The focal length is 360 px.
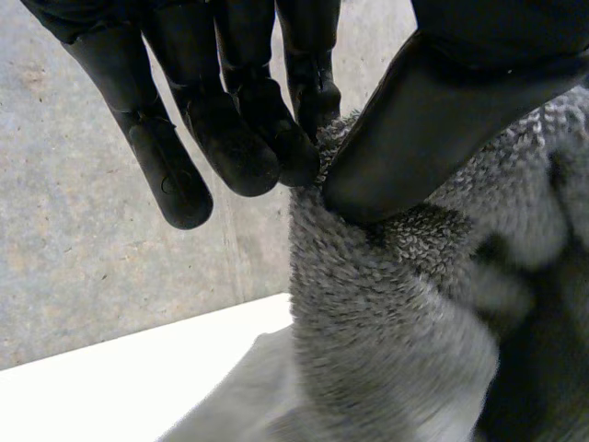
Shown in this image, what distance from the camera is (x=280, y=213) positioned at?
685 mm

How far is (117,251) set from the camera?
1.857 ft

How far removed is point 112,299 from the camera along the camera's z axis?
1.850ft

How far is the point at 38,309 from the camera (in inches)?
20.54

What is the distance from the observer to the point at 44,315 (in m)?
0.525

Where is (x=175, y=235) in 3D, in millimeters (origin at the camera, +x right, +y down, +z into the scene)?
(-201, 19, 603)

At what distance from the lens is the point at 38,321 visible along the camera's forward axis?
52.2 cm

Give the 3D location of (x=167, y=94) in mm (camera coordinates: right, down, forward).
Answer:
(-211, -215, 595)

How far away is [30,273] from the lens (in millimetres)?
518

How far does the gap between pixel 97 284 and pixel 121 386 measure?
212 millimetres

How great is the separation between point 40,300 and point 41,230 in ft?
0.336

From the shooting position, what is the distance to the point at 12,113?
0.506 m

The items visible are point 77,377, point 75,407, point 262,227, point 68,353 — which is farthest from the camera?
point 262,227

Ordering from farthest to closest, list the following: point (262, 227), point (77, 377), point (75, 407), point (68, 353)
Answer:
point (262, 227) → point (68, 353) → point (77, 377) → point (75, 407)

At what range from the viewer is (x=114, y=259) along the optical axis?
0.565 m

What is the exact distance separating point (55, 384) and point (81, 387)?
46mm

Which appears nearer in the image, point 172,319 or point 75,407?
point 75,407

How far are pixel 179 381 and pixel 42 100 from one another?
1.465 ft

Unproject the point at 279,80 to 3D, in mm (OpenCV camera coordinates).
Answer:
(-30, -271, 681)

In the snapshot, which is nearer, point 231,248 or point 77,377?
point 77,377

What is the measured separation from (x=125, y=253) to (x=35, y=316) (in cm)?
14.8

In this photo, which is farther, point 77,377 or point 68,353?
point 68,353

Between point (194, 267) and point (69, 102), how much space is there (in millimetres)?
316
